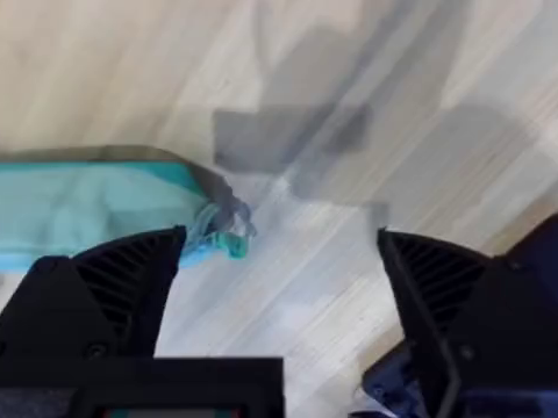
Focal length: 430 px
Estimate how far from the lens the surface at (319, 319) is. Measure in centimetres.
The surface at (319, 319) sits about 34.1 centimetres away.
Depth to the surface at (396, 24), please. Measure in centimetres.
About 25.4 centimetres from the camera.
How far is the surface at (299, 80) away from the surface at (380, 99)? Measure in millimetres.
Approximately 54 millimetres.
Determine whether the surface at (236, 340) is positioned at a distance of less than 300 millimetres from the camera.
no
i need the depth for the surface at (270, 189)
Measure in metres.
The camera is 0.307 metres from the surface at (270, 189).
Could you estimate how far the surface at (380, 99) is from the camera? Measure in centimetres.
About 27.1 centimetres.
